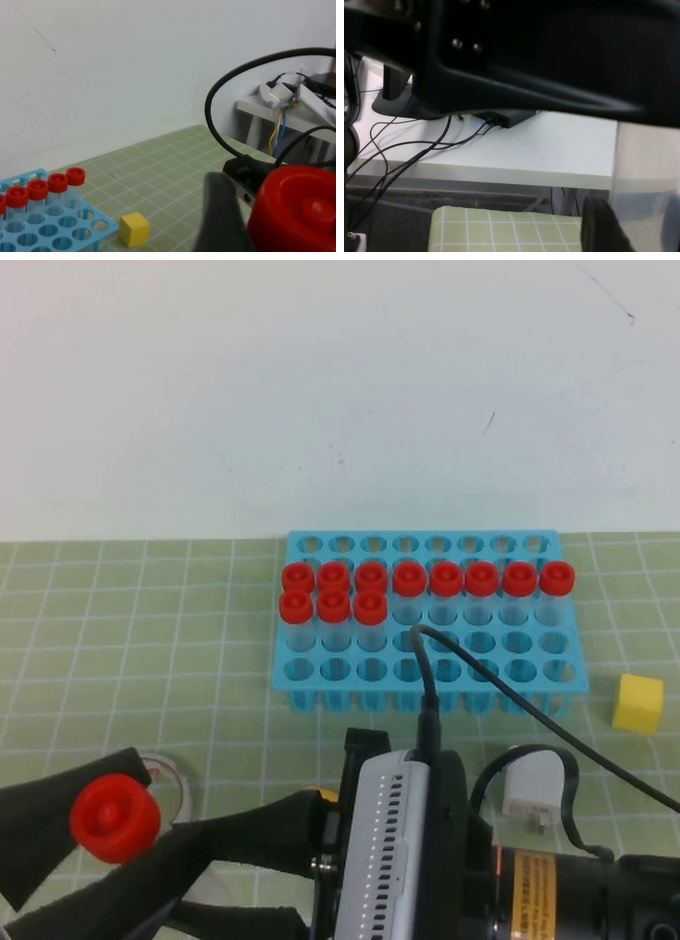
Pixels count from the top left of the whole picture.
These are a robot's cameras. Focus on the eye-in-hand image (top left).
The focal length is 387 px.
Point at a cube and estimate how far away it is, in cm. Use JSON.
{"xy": [135, 229], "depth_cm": 51.0}
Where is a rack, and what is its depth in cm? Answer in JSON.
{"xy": [43, 236], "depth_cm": 43.5}
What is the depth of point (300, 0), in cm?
117.2
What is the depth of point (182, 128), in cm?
95.5
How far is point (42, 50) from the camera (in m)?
0.593
